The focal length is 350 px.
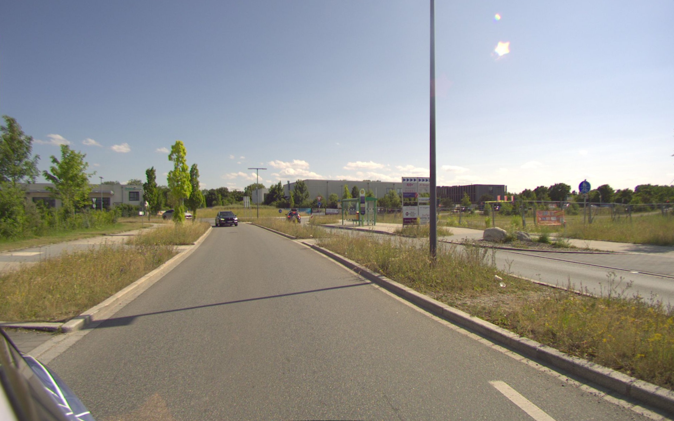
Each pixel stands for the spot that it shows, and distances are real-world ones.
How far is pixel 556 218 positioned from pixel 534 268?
16769mm

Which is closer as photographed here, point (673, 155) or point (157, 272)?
point (157, 272)

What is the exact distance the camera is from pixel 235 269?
909 centimetres

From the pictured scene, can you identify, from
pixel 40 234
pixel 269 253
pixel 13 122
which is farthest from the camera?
pixel 13 122

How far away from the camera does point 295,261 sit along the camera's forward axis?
1029 cm

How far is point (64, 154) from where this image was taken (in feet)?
87.6

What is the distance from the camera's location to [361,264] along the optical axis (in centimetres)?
854

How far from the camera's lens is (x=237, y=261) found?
10.7 metres

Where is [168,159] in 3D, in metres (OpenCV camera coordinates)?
(-10.69, -3.16, 22.90)

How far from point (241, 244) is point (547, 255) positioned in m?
13.1

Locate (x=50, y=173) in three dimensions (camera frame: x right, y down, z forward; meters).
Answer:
(-21.55, -2.66, 26.84)

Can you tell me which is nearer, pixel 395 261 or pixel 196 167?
pixel 395 261

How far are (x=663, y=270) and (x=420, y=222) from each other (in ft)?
44.8

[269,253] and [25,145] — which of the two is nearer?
[269,253]

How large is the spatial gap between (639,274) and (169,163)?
23.9 m

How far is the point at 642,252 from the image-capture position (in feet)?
37.9

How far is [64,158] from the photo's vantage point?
26759 mm

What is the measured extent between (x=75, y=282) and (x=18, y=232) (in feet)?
46.8

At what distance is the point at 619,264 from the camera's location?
9334 mm

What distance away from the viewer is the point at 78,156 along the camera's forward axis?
109 ft

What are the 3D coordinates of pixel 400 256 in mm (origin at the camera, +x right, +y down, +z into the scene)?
(1518, 1016, 7740)

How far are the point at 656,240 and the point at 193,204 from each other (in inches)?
1288

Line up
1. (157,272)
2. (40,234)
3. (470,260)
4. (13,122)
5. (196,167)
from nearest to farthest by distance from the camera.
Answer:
(470,260), (157,272), (40,234), (13,122), (196,167)
